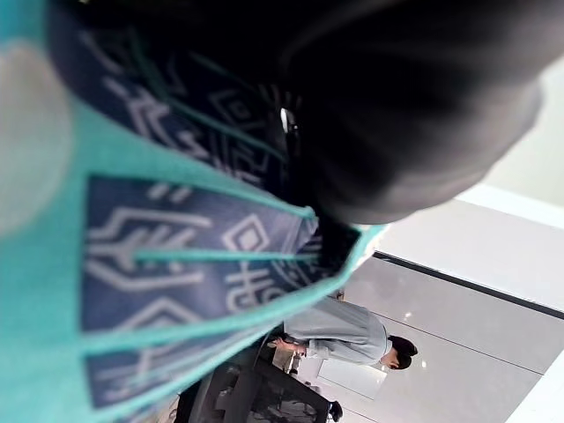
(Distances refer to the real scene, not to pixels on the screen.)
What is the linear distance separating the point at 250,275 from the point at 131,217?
0.096 ft

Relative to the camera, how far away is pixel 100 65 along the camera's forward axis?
0.047 m

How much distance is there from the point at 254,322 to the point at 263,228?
23 millimetres

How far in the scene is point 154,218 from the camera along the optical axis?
0.170 ft

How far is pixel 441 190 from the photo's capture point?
0.212 feet

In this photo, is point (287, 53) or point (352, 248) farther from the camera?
point (352, 248)

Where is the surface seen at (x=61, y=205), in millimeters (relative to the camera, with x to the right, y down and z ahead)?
(-39, -2, 45)

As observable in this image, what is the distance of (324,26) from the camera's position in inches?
1.83

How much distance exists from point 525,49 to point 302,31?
36 millimetres

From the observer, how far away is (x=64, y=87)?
0.044 metres

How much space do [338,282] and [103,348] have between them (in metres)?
0.058

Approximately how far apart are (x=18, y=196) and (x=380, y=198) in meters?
0.071

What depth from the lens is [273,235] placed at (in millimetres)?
68

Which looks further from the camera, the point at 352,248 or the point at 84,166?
the point at 352,248

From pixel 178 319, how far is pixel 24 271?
27mm

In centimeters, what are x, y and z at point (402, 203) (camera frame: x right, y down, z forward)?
(2.9, -0.4, 6.8)

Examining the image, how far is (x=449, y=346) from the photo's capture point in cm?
162.7

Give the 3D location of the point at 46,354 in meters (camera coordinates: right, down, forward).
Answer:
(-0.040, 0.022, 0.043)

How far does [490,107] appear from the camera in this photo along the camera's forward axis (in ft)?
0.154

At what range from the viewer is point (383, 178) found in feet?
0.204

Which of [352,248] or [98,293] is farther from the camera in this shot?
[352,248]
